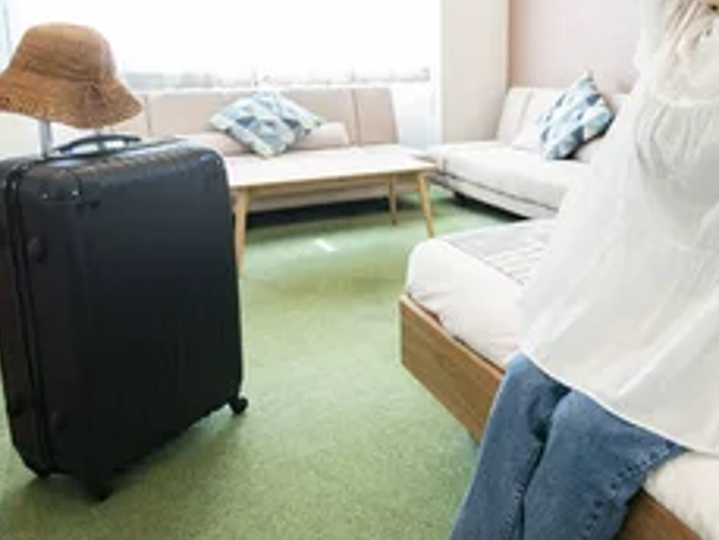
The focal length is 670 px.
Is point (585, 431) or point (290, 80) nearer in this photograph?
point (585, 431)

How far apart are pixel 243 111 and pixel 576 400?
325 cm

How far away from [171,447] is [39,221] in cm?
72

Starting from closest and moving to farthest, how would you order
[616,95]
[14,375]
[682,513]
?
[682,513] → [14,375] → [616,95]

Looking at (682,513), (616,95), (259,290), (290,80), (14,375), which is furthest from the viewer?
(290,80)

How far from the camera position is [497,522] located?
108cm

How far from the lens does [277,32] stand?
166 inches

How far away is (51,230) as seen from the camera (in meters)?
1.51

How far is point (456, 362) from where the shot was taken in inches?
57.9

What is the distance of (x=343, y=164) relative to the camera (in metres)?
3.50

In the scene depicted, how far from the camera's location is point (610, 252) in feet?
3.54

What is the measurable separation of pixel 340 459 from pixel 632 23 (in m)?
2.97

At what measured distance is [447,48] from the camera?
4.56 metres

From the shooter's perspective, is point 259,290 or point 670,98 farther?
point 259,290

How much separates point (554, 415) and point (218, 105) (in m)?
3.38

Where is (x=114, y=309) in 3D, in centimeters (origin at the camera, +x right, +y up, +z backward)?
(-52, -7, -162)

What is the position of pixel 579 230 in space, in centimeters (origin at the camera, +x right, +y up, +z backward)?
(40, 8, -114)

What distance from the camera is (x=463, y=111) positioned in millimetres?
4748

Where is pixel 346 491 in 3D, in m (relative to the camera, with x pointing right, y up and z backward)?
(0.00, -0.51, -1.69)

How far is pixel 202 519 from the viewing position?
5.38 feet

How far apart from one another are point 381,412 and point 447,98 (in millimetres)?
3185

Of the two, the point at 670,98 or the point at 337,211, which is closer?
the point at 670,98

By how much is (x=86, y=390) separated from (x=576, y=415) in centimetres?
109
